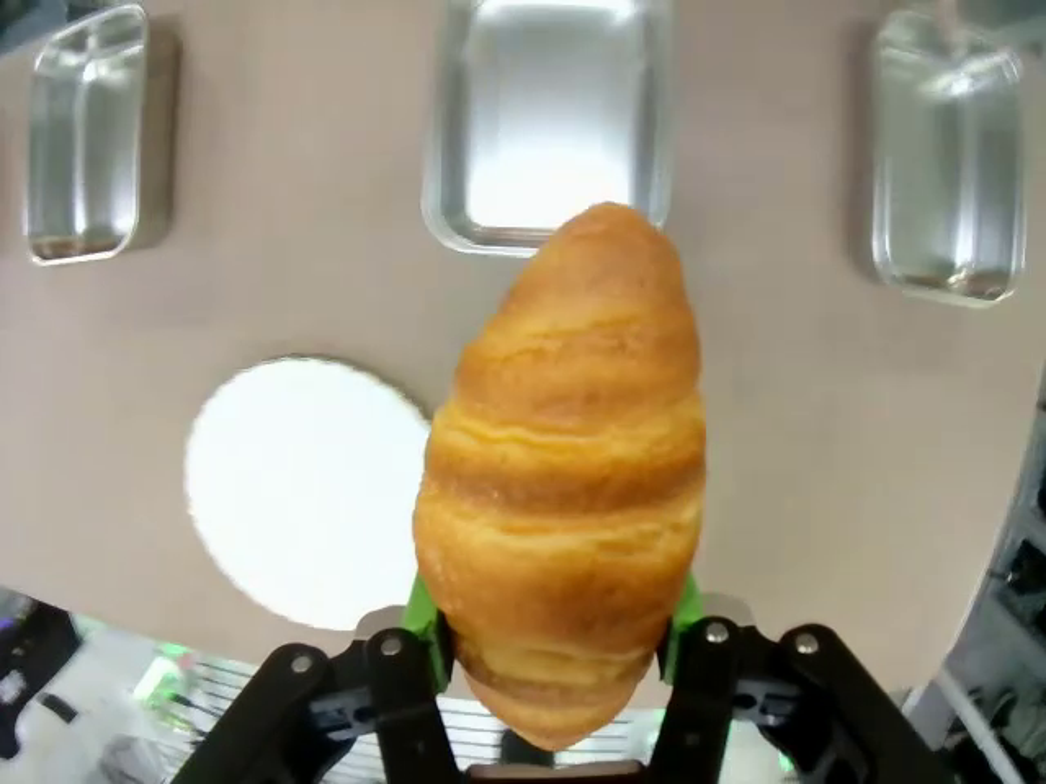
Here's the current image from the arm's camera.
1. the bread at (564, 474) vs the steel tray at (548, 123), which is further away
The steel tray.
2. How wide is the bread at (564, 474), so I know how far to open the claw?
Approximately 5.3 cm.
